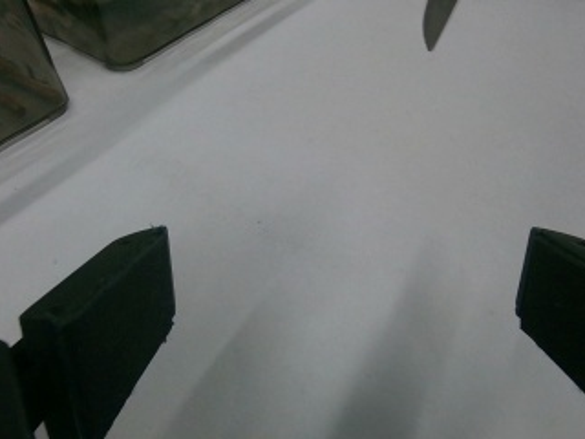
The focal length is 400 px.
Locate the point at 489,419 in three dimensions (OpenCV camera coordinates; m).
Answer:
(0.059, 0.060, 0.116)

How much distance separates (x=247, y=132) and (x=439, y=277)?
10.3cm

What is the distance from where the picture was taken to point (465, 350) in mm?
129

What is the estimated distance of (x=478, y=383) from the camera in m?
0.122

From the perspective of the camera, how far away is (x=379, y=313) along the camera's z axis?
13.4 centimetres

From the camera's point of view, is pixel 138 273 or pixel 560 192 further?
pixel 560 192

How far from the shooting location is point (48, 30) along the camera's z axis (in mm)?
206

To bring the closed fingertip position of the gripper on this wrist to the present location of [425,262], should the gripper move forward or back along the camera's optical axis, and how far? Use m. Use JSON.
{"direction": "forward", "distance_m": 0.035}

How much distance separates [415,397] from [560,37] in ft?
0.900

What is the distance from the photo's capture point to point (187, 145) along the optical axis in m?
0.174

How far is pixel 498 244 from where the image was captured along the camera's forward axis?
0.510ft

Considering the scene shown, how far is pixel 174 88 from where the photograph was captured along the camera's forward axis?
0.196m

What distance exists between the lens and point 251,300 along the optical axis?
0.440 feet

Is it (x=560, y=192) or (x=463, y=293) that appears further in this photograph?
(x=560, y=192)

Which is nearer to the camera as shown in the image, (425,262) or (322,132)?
(425,262)

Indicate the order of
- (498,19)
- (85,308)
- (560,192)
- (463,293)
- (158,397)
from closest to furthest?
(85,308) < (158,397) < (463,293) < (560,192) < (498,19)

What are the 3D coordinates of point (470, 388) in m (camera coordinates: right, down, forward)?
(0.056, 0.053, 0.121)

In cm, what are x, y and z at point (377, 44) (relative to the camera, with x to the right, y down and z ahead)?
(5.1, -10.5, 23.7)

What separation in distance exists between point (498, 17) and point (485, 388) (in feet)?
0.859

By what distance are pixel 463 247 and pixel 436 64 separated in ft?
0.421

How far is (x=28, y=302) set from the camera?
0.128m

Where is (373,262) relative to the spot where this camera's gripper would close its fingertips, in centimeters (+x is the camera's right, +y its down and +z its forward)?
(1.5, 0.8, 3.3)

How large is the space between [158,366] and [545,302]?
0.340 feet

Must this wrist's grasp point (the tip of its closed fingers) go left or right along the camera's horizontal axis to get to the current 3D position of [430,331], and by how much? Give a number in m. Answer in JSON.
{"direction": "right", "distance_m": 0.032}

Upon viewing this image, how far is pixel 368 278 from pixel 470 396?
0.160 ft

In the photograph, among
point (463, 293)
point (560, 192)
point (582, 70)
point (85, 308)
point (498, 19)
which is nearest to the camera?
point (85, 308)

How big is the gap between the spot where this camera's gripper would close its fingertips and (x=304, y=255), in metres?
0.035
